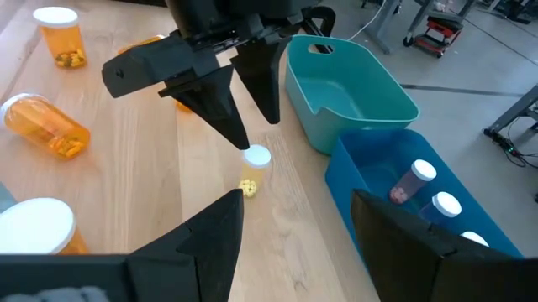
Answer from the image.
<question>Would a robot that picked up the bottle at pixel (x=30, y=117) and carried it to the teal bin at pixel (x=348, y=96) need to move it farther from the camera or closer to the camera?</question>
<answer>farther</answer>
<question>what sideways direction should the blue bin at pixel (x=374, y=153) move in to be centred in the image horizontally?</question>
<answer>left</answer>
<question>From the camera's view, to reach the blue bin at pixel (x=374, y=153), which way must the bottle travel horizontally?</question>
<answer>right</answer>
